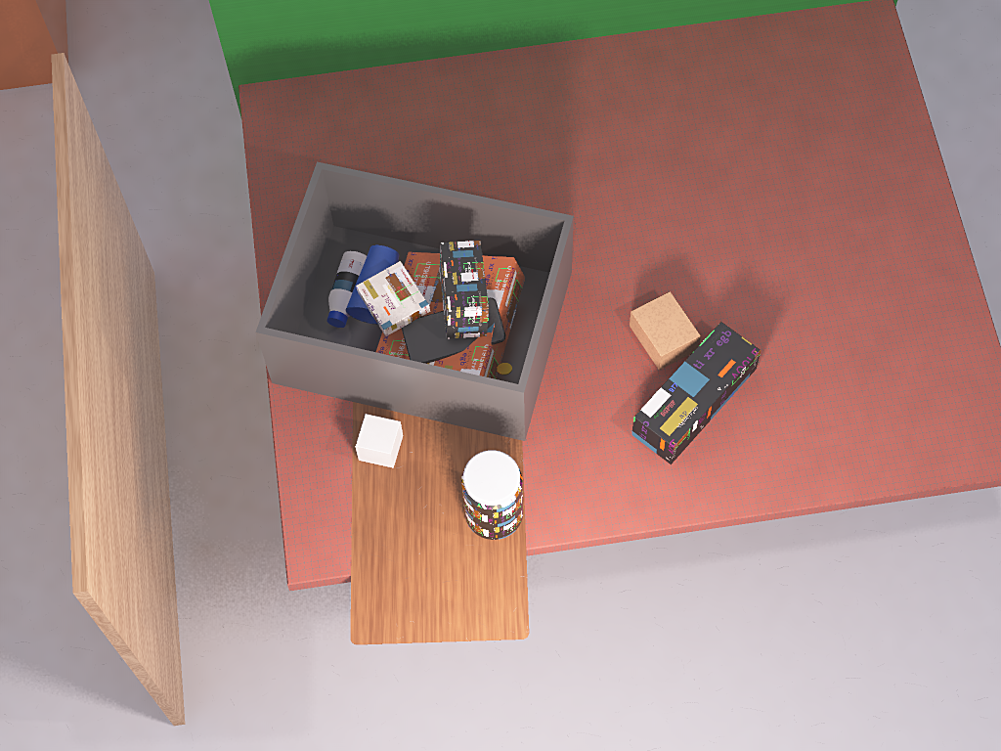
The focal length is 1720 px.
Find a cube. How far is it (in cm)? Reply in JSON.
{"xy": [379, 440], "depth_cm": 253.0}
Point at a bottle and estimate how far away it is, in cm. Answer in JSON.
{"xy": [344, 287], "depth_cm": 264.9}
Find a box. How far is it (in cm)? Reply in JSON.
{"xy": [664, 331], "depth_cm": 260.5}
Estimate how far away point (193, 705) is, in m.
3.03
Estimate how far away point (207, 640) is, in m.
3.08
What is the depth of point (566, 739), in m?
2.99
